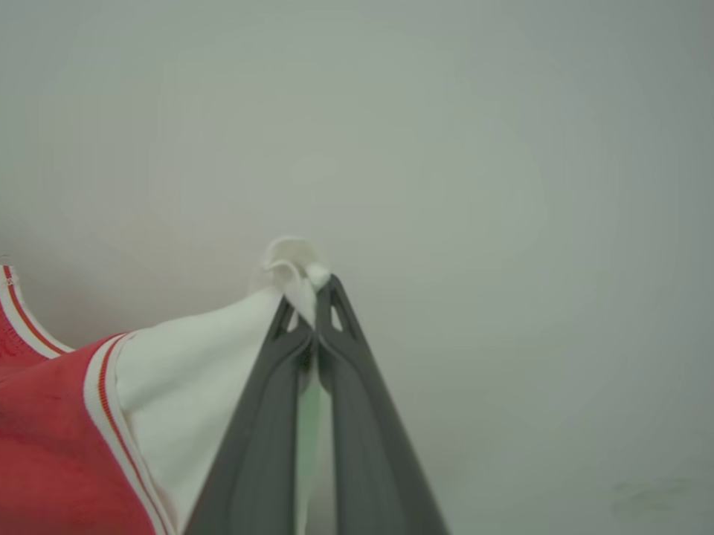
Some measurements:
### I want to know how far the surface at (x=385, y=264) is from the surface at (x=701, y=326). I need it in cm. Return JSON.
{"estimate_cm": 27.3}

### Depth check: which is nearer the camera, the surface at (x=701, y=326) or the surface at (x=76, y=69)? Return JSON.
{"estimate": "surface at (x=76, y=69)"}

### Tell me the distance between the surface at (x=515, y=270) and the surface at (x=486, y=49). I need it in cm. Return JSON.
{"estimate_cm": 16.5}

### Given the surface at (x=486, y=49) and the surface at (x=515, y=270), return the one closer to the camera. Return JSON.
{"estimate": "surface at (x=486, y=49)"}

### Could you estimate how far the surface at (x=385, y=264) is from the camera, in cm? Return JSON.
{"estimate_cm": 30.7}

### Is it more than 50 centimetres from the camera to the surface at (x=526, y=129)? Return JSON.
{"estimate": false}

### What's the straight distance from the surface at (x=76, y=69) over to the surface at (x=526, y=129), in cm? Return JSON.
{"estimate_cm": 33.8}

